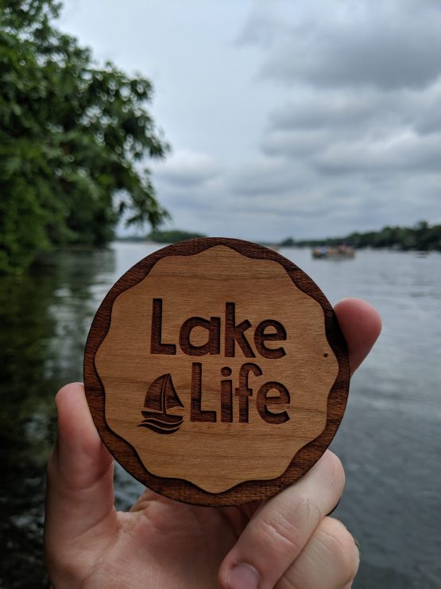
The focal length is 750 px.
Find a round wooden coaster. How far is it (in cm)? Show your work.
Position in the image: (215, 372)
Endpoints: (158, 252), (272, 493)
Size in the image = sqrt((272 - 158)^2 + (493 - 252)^2) = 267 px
Physical size: about 9.5 cm
Distance from the camera = focal length * physical size / size in the image = 750 * 9.5 / 267 = 26.7 cm
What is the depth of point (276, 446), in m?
0.266
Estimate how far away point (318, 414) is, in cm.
26.8
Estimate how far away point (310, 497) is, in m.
0.258
